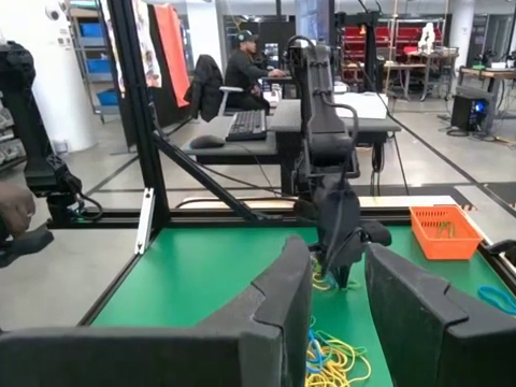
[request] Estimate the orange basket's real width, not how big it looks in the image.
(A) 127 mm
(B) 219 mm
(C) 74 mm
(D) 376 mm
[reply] A
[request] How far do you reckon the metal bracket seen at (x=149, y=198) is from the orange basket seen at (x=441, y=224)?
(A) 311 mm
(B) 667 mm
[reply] B
